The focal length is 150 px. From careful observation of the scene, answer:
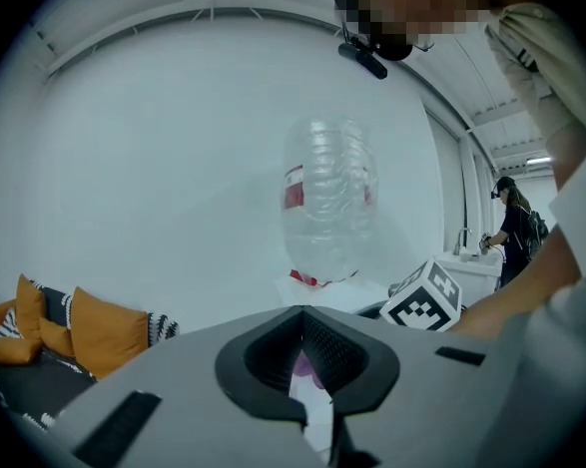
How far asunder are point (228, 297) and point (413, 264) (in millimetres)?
1118

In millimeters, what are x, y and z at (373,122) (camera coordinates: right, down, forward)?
(499, -699, 729)

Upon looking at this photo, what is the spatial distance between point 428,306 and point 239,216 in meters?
0.60

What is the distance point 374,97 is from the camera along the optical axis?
73.9 centimetres

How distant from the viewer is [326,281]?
1.242 ft

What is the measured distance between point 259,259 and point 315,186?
0.39 m

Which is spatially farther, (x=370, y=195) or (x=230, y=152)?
(x=230, y=152)

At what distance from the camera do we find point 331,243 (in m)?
0.34

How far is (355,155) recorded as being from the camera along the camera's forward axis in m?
0.33

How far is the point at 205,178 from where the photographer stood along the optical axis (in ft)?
1.75

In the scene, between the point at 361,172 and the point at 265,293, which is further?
the point at 265,293

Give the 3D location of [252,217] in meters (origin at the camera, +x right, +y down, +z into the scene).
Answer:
(-0.163, -0.067, 0.586)

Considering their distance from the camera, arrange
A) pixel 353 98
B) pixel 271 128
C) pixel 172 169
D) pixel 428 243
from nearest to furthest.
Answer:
pixel 172 169, pixel 271 128, pixel 353 98, pixel 428 243

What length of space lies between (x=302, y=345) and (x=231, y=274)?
0.54 metres

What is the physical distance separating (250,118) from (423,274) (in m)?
0.80

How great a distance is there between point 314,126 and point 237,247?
0.49 meters

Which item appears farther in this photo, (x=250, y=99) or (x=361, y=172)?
(x=250, y=99)

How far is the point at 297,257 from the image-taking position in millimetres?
384

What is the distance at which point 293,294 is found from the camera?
0.37 metres

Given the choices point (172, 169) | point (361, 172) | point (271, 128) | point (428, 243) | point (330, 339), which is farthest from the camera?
point (428, 243)

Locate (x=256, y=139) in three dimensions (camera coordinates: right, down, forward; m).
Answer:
(-0.163, -0.410, 0.578)

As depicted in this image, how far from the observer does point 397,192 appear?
30.34 inches

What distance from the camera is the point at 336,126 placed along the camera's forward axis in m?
0.32
